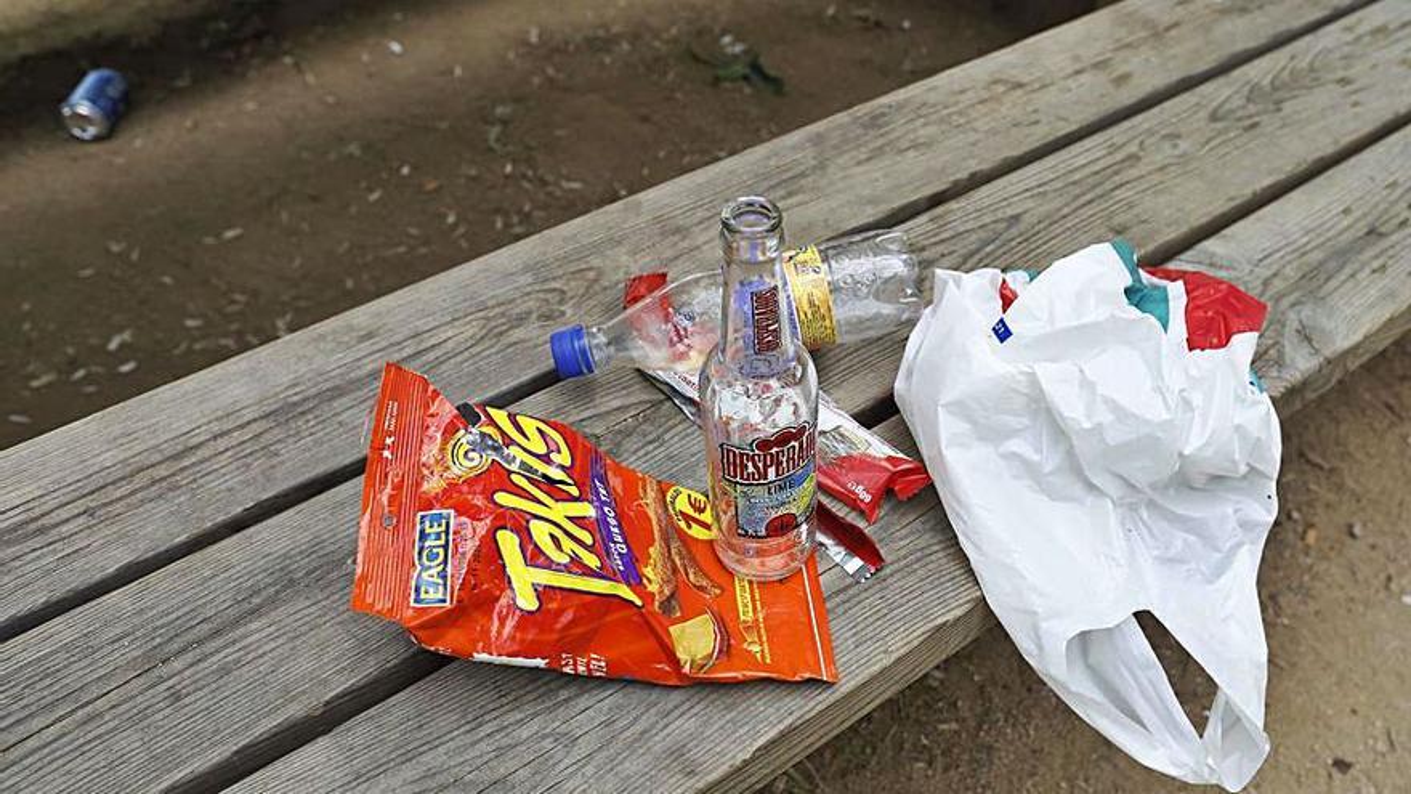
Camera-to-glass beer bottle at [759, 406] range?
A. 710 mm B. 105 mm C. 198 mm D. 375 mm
A.
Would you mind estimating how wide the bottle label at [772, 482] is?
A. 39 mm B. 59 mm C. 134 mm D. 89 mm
B.
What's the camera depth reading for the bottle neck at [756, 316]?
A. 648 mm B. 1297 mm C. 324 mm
A.
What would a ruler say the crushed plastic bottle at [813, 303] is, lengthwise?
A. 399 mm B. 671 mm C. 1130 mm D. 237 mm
D.
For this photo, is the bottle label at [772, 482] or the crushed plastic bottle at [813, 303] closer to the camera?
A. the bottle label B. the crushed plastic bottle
A.
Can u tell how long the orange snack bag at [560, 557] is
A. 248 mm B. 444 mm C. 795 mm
A.
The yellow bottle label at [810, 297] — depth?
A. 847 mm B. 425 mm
A.
